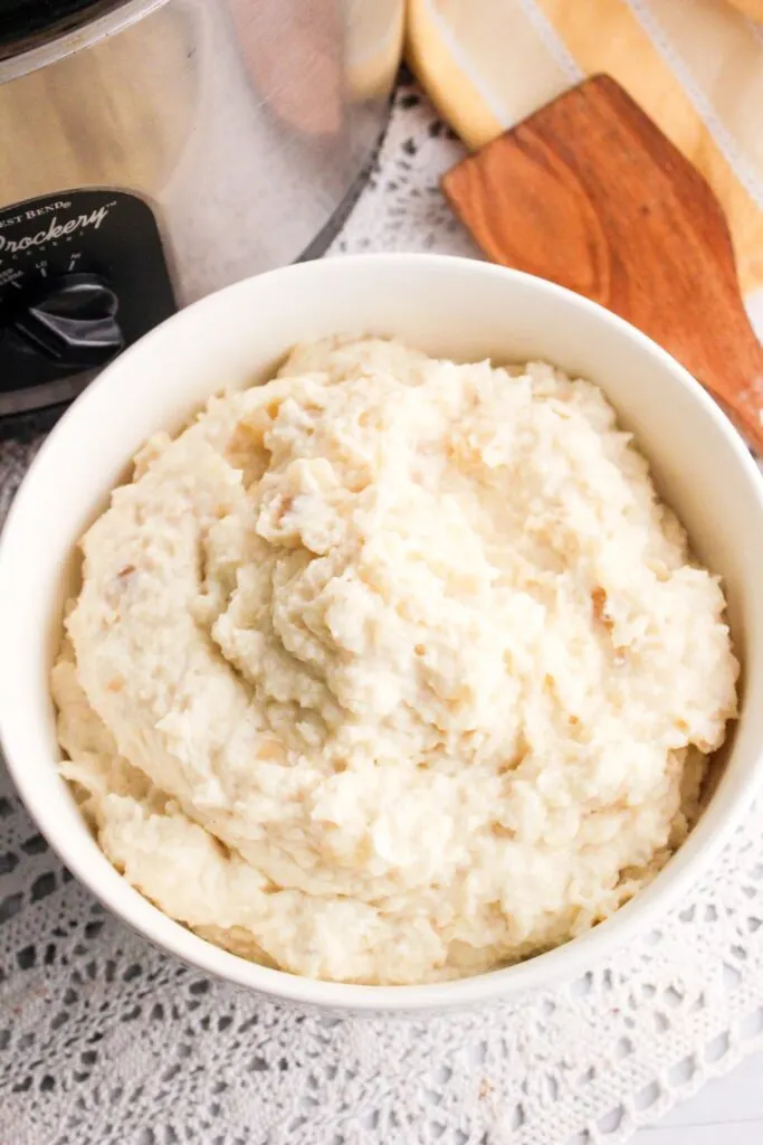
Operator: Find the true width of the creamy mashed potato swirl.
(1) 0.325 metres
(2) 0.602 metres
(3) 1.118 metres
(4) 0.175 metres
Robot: (4)
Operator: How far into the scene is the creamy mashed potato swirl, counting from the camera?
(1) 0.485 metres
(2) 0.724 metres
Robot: (1)
